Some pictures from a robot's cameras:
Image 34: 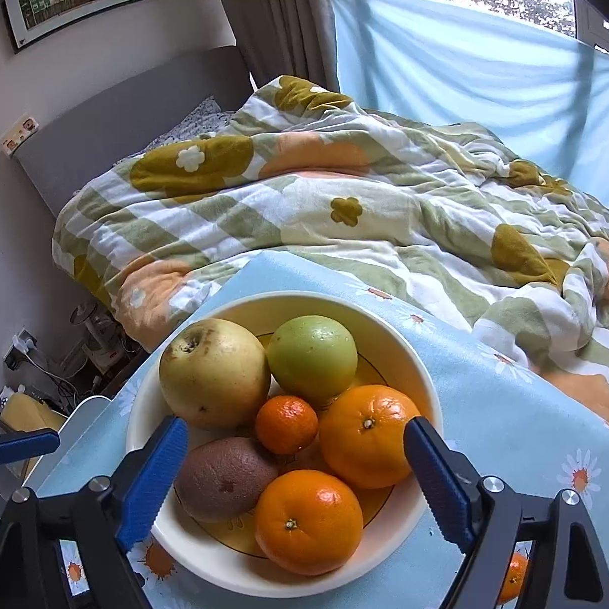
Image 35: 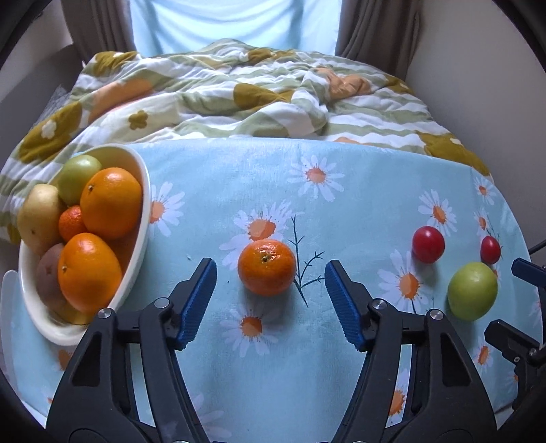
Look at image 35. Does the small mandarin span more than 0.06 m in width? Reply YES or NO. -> NO.
